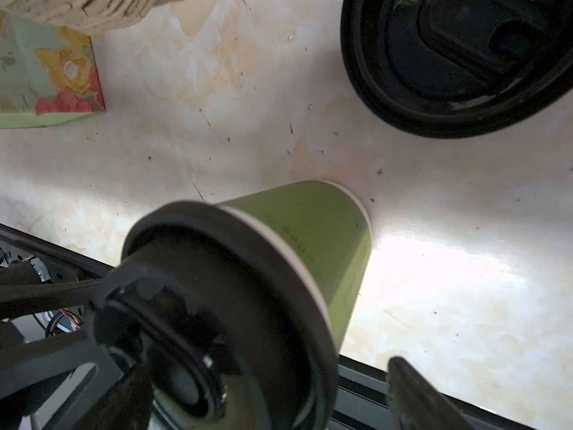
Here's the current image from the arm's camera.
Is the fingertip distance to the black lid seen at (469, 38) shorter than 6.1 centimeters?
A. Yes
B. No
B. No
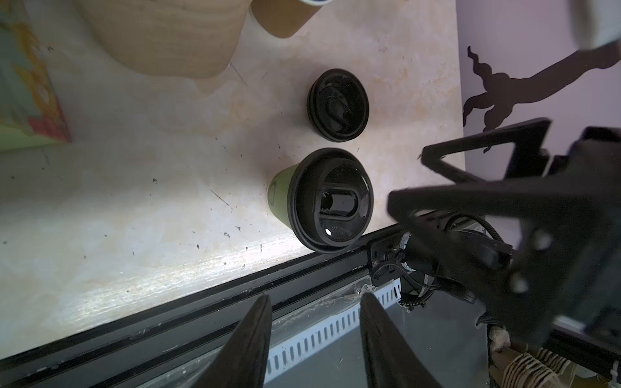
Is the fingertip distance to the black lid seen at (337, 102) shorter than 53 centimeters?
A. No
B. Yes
B. Yes
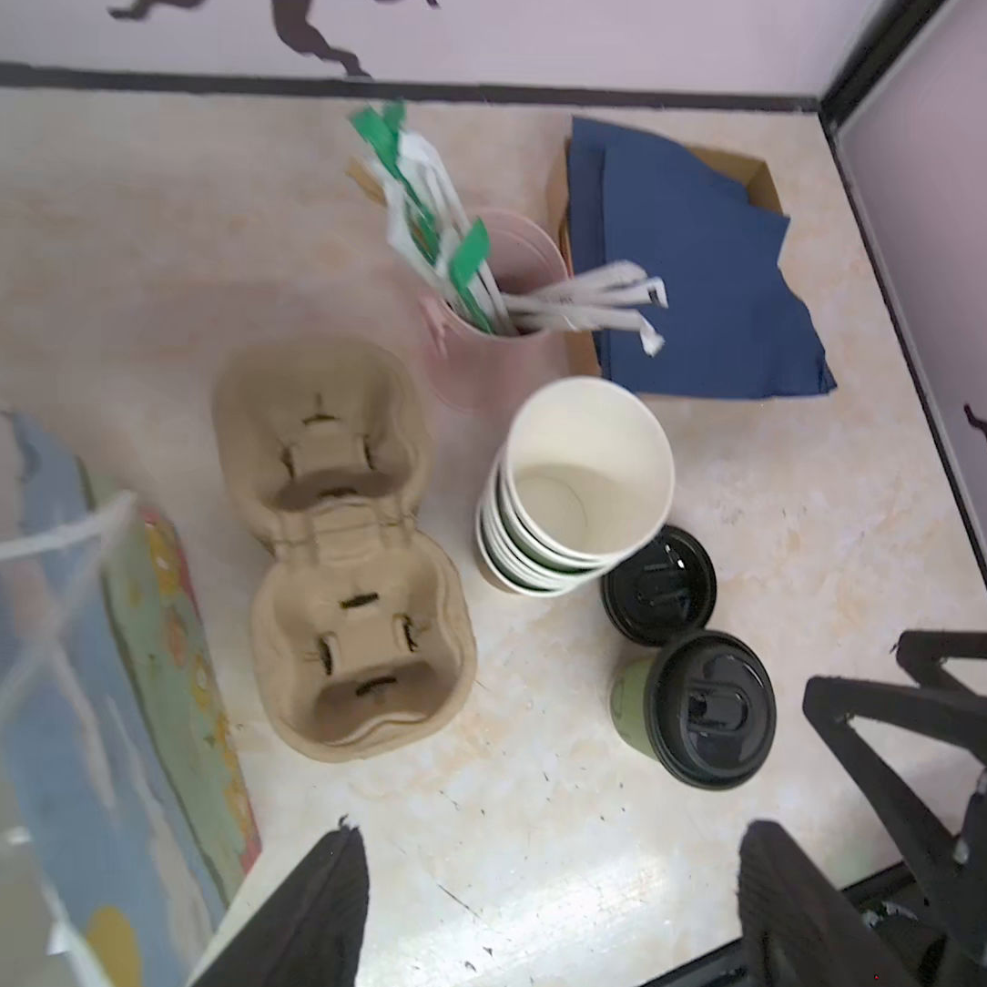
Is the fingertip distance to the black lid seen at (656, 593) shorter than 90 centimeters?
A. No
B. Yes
B. Yes
